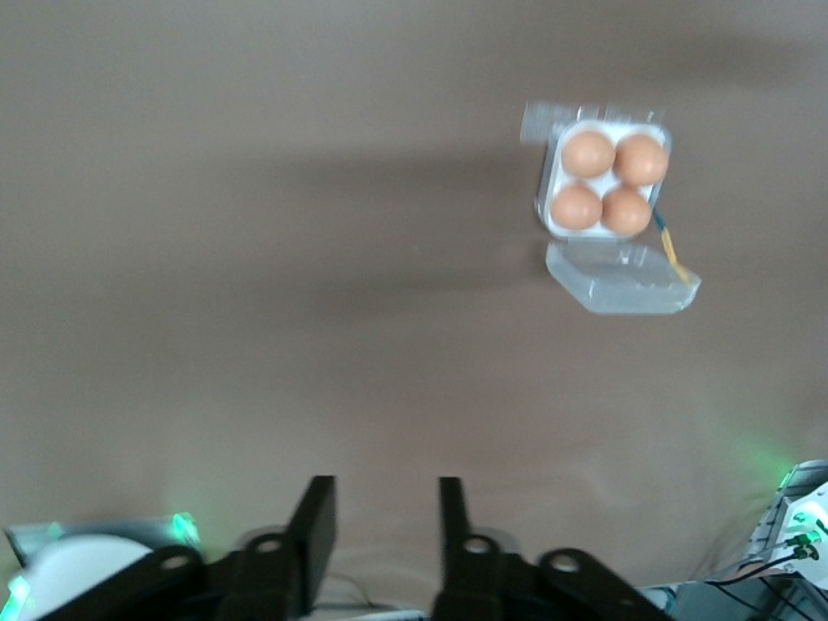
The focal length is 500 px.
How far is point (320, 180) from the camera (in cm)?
43.0
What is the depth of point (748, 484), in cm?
75.4
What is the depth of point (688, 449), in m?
0.69
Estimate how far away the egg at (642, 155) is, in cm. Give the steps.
True size ~ 4.4 cm
Opposite edges: (638, 186), (645, 134)
Size in the image = sqrt((645 - 638)**2 + (186 - 134)**2) = 52 px
Depth = focal length * true size / size in the image = 500 * 4.4 / 52 = 42.3 cm
